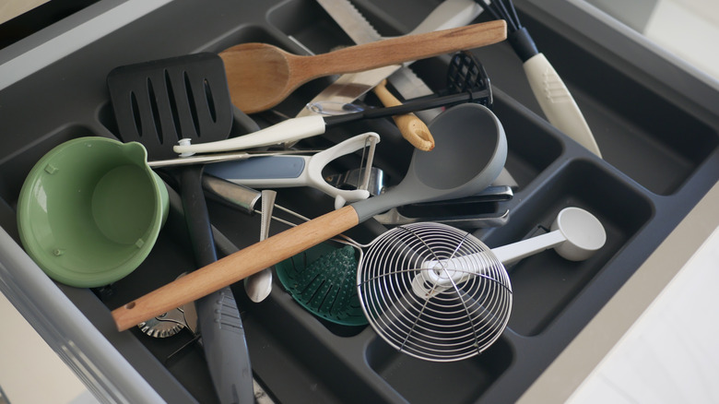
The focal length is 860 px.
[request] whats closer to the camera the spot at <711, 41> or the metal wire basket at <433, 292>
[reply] the metal wire basket at <433, 292>
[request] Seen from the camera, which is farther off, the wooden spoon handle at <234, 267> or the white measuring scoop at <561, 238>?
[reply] the white measuring scoop
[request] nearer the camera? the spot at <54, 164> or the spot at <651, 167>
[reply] the spot at <54, 164>
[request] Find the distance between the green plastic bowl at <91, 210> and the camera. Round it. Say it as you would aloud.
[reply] sixty-two centimetres
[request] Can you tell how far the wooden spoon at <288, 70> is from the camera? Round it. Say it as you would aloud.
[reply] sixty-eight centimetres
